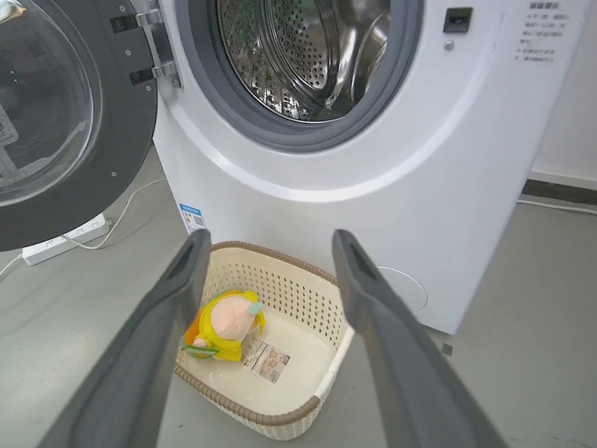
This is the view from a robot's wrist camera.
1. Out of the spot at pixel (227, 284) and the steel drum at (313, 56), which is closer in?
The nearer one is the spot at pixel (227, 284).
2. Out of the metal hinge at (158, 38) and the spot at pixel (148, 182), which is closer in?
The nearer one is the metal hinge at (158, 38).
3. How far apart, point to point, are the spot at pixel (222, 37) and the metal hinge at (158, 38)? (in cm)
10 centimetres
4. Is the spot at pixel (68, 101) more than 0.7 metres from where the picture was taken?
no
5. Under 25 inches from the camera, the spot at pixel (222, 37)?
yes
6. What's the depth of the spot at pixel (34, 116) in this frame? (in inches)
It's about 14 inches away.
